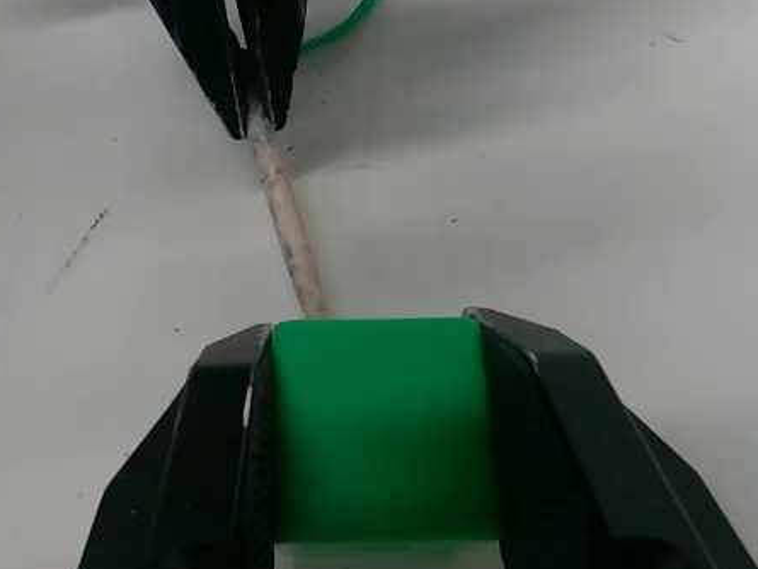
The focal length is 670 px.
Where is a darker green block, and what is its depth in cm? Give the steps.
Pixel: (382, 426)
Edges: (382, 318), (388, 541)
Size in pixels = sqrt((388 - 382)**2 + (541 - 318)**2) = 223 px
Real size ~ 2.8 cm
Depth = focal length * real size / size in pixels = 670 * 2.8 / 223 = 8.4 cm
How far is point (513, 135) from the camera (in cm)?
13.4
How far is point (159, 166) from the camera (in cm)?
13.8
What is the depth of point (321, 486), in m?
0.08
